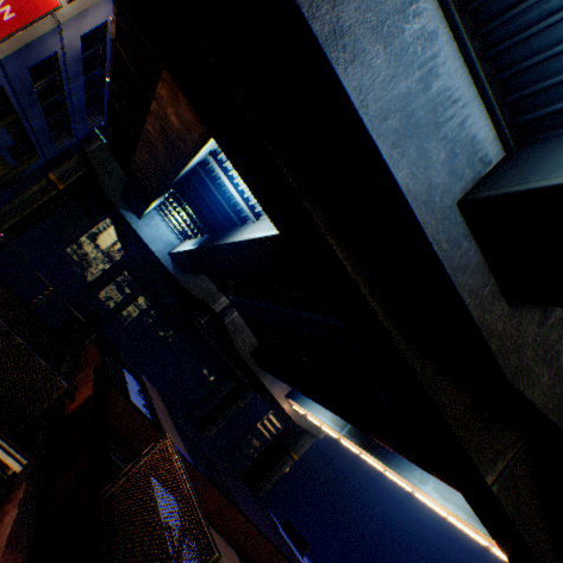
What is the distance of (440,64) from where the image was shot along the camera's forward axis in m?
5.95

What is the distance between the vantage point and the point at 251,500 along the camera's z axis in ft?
86.5

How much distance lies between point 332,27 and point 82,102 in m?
25.7

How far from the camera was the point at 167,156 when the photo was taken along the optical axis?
14578 mm

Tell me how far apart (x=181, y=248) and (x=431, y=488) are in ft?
68.0

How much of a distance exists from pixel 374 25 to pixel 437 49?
44.2 inches

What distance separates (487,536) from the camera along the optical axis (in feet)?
56.8

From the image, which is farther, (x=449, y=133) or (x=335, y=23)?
(x=449, y=133)

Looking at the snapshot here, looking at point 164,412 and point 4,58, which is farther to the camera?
point 164,412

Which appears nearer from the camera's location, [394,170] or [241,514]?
[394,170]

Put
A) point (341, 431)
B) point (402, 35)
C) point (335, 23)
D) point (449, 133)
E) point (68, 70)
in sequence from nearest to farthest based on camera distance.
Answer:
1. point (335, 23)
2. point (402, 35)
3. point (449, 133)
4. point (68, 70)
5. point (341, 431)

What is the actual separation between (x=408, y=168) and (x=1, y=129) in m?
24.2

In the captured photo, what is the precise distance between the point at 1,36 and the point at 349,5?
54.7 feet

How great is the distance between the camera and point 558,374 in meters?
7.60

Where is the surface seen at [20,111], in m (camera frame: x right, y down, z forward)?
(-14.23, -9.21, 19.83)

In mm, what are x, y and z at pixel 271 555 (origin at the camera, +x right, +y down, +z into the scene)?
(-411, 10111, 13573)

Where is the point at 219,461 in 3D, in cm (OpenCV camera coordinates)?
(-480, 1364, 2782)

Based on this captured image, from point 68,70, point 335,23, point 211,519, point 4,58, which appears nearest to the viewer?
point 335,23

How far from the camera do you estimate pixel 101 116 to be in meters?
30.6

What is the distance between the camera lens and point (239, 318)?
32445mm

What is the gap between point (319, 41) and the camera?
503 centimetres

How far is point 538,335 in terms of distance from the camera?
7275 mm

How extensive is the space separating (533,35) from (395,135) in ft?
7.22
